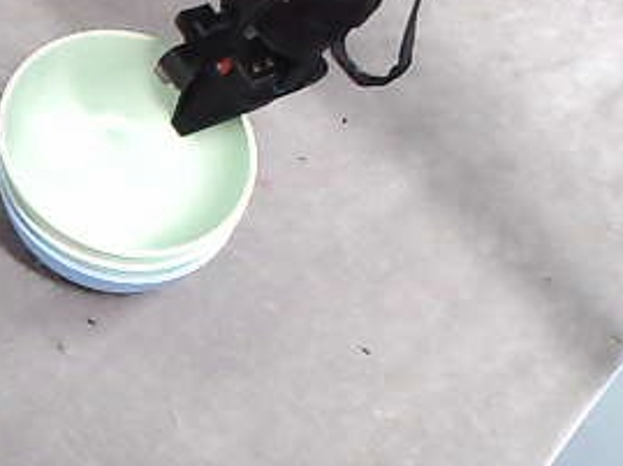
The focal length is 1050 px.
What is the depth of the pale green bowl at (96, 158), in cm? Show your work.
Physical size ≈ 14.2 cm
Edge pixels: (23, 63), (221, 245)
Size in the image = √((221 − 23)² + (245 − 63)²) = 269 px
Distance from the camera = focal length × physical size ÷ size in the image = 1050 × 14.2 ÷ 269 = 55.4 cm
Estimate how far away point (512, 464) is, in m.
0.630
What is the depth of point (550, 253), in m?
0.730
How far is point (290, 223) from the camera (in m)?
0.677
